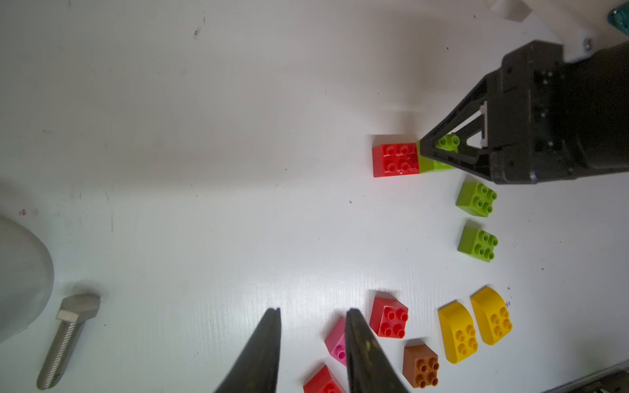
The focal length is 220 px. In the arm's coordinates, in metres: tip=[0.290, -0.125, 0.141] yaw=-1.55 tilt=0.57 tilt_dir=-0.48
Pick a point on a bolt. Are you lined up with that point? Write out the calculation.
Bolt: pixel (79, 306)
Spot straight below the gripper: (275, 252)
Error right in the picture ≈ -0.150 m
Error up in the picture ≈ -0.027 m
Picture right, in the arm's axes = (cos(yaw), sin(yaw)) = (cos(-1.55), sin(-1.55)) = (0.021, -1.000)
Picture up, in the arm's axes = (-sin(yaw), cos(yaw)) = (1.000, 0.021)
Move = error right · picture right + error up · picture up = -0.150 · (0.021, -1.000) + (-0.027) · (1.000, 0.021) = (-0.030, 0.149) m
Target = tip + move = (0.290, -0.125) + (-0.030, 0.149) = (0.260, 0.024) m
Distance to move = √((-0.030)² + 0.149²) = 0.152 m
Lined up (within 0.02 m)? 0.152 ≥ 0.02, so no
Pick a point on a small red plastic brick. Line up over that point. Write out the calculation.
Small red plastic brick: pixel (396, 161)
Spot straight below the gripper: (275, 252)
Error right in the picture ≈ 0.126 m
Error up in the picture ≈ 0.087 m
Picture right, in the arm's axes = (cos(yaw), sin(yaw)) = (cos(-1.55), sin(-1.55)) = (0.021, -1.000)
Picture up, in the arm's axes = (-sin(yaw), cos(yaw)) = (1.000, 0.021)
Move = error right · picture right + error up · picture up = 0.126 · (0.021, -1.000) + 0.087 · (1.000, 0.021) = (0.090, -0.124) m
Target = tip + move = (0.290, -0.125) + (0.090, -0.124) = (0.380, -0.249) m
Distance to move = √(0.090² + (-0.124)²) = 0.153 m
Lined up before moving (within 0.02 m)? 0.153 ≥ 0.02, so no
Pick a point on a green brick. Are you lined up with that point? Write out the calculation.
Green brick: pixel (477, 243)
Spot straight below the gripper: (275, 252)
Error right in the picture ≈ 0.239 m
Error up in the picture ≈ 0.000 m
Picture right, in the arm's axes = (cos(yaw), sin(yaw)) = (cos(-1.55), sin(-1.55)) = (0.021, -1.000)
Picture up, in the arm's axes = (-sin(yaw), cos(yaw)) = (1.000, 0.021)
Move = error right · picture right + error up · picture up = 0.239 · (0.021, -1.000) + 0.000 · (1.000, 0.021) = (0.005, -0.239) m
Target = tip + move = (0.290, -0.125) + (0.005, -0.239) = (0.295, -0.364) m
Distance to move = √(0.005² + (-0.239)²) = 0.239 m
Lined up (within 0.02 m)? 0.239 ≥ 0.02, so no
